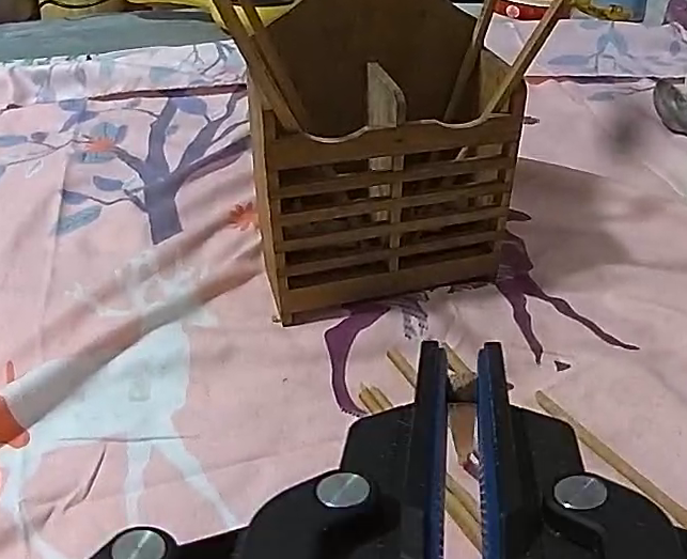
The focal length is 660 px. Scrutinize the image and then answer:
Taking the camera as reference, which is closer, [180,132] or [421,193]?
[421,193]

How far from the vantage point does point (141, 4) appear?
858 mm

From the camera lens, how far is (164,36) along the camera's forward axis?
75.9 centimetres

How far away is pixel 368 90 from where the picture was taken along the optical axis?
36.0 cm

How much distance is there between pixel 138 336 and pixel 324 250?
0.391ft

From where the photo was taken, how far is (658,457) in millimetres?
296

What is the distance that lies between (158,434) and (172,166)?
0.847 feet

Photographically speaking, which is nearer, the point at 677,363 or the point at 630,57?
the point at 677,363

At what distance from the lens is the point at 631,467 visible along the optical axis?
11.54 inches

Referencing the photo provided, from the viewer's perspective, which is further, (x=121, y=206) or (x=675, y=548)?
(x=121, y=206)

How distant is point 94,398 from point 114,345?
0.114 feet

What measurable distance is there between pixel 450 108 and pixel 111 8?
2.351ft

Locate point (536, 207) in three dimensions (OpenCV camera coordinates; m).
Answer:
(0.143, -0.052, 0.470)

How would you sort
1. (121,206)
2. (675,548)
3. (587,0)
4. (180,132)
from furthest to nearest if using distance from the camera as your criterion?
1. (587,0)
2. (180,132)
3. (121,206)
4. (675,548)

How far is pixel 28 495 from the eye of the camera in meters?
0.286

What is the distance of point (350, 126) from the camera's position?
14.73 inches

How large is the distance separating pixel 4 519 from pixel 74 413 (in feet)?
0.240

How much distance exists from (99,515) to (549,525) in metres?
0.263

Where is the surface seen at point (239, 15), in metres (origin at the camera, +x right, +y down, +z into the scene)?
(-0.049, -0.115, 0.274)

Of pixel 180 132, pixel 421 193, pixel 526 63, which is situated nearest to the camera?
pixel 526 63

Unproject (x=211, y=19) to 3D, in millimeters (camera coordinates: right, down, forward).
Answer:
(-183, -332, 805)

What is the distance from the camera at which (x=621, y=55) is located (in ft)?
2.344

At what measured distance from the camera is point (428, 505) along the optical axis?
8.0 centimetres
